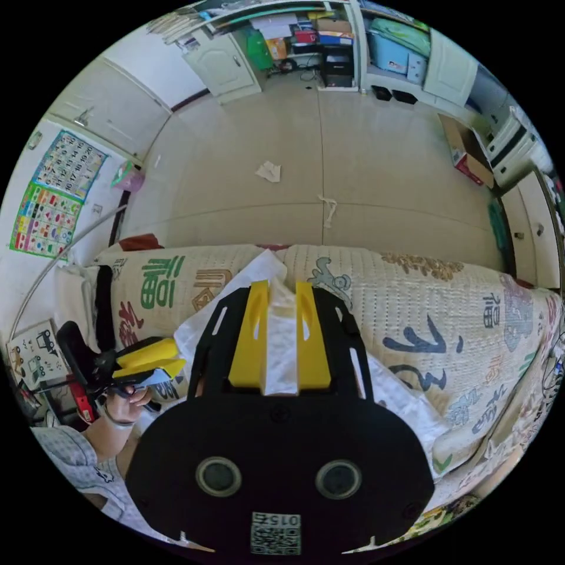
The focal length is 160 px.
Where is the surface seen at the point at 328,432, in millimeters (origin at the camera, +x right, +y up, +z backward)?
(14, -45, -38)

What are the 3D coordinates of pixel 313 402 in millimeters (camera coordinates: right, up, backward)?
(11, -38, -47)

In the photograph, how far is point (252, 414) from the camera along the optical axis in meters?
0.044

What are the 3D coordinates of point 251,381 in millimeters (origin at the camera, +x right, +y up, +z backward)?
(-13, -37, -59)

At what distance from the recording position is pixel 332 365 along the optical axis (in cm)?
6.4

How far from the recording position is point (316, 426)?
0.040 meters

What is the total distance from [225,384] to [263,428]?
1.00 inches

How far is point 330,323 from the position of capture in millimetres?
82

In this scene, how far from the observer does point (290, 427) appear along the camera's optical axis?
0.040 meters

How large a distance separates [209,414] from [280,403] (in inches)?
0.96

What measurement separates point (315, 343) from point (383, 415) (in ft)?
0.140

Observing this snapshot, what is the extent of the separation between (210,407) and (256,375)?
0.074 feet

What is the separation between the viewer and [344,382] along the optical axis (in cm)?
5.7

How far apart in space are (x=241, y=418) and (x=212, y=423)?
0.010 m

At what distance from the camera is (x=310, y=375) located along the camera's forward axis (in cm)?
6.1

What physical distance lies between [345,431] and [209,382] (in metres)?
0.054

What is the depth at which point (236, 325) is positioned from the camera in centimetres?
8.1

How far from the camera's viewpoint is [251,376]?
0.198 ft
